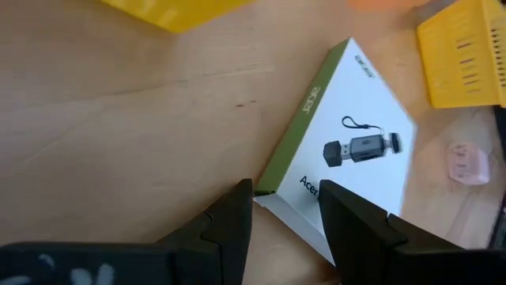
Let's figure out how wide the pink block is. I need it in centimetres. 4.7
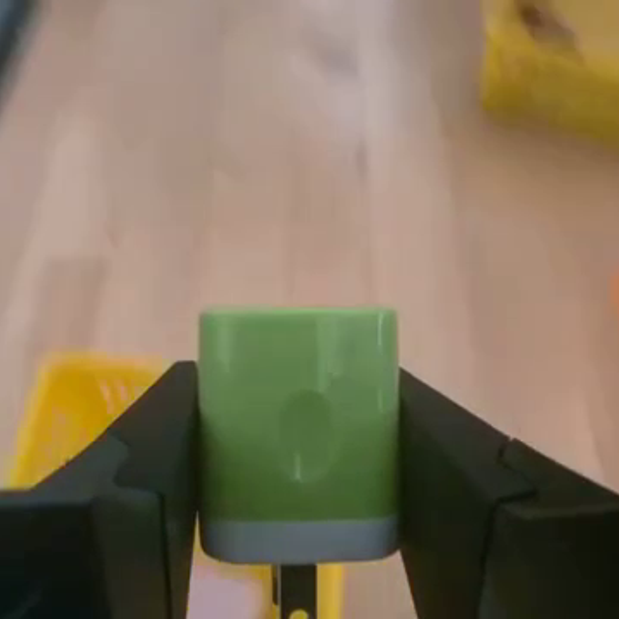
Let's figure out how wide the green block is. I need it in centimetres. 2.8
